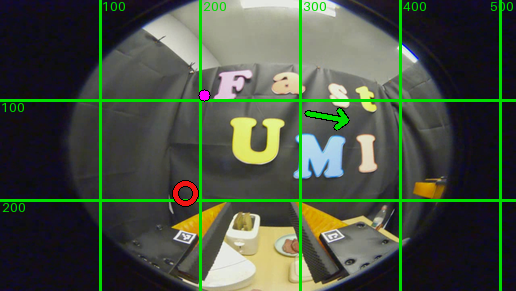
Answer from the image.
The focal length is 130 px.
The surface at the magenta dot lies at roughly 90.2 cm from the camera.
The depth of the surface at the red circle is 78.8 cm.
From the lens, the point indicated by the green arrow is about 76.7 cm away.
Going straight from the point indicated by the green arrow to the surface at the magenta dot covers 112.0 cm.
